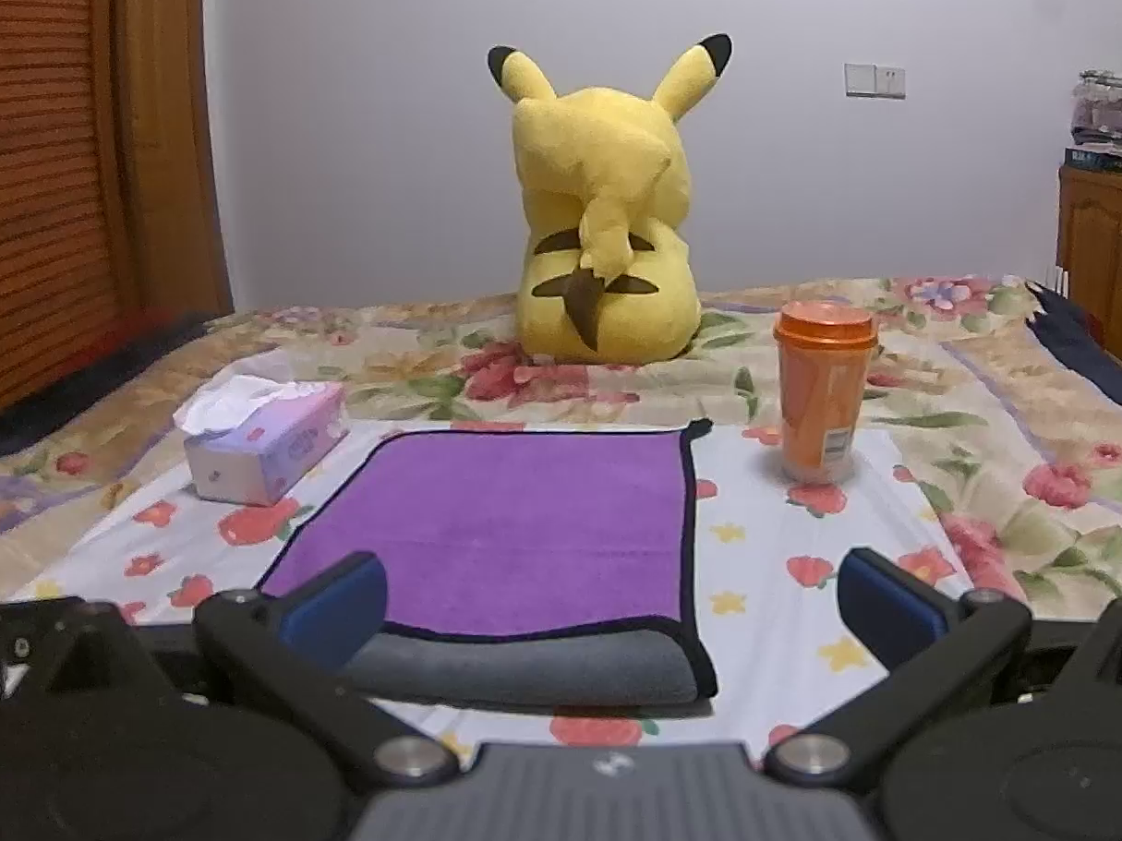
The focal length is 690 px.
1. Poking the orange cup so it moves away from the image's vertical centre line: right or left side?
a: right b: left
b
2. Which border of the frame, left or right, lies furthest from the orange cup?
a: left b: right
a
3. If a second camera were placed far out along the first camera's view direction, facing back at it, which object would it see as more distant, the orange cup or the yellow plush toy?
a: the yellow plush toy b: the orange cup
b
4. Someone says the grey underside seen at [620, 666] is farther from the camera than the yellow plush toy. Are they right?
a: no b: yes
a
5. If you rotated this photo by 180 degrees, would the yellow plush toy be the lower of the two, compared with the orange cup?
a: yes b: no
a
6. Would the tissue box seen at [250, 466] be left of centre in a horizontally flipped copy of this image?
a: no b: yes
a
